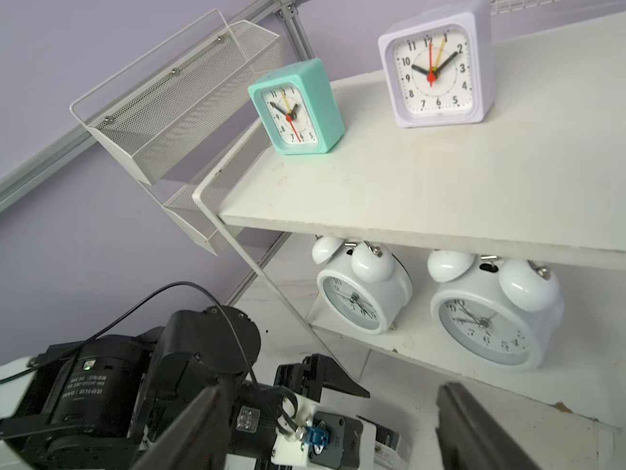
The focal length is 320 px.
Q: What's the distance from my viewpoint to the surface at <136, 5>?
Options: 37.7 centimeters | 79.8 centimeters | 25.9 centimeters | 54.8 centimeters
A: 54.8 centimeters
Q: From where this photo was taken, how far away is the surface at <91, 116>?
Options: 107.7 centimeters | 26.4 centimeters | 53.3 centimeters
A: 53.3 centimeters
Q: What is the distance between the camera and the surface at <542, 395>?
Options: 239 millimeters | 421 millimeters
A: 239 millimeters
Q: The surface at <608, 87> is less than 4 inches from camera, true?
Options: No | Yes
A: No
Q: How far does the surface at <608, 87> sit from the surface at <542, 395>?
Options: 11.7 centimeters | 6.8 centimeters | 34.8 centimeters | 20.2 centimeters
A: 20.2 centimeters
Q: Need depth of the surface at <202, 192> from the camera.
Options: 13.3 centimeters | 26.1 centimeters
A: 26.1 centimeters
